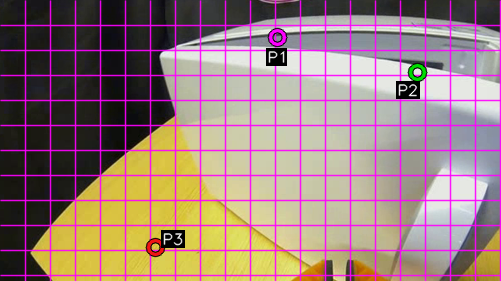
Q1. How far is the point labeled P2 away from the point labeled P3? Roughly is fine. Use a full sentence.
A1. The segment joining the point labeled P2 and the point labeled P3 has a length of 37cm.

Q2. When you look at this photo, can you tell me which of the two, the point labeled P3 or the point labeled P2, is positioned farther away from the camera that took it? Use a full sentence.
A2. Ranking the point labeled P3 and the point labeled P2 by depth, the farther comes out as the point labeled P3.

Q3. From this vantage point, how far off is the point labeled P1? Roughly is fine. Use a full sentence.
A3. The camera is separated from the point labeled P1 by 24cm.

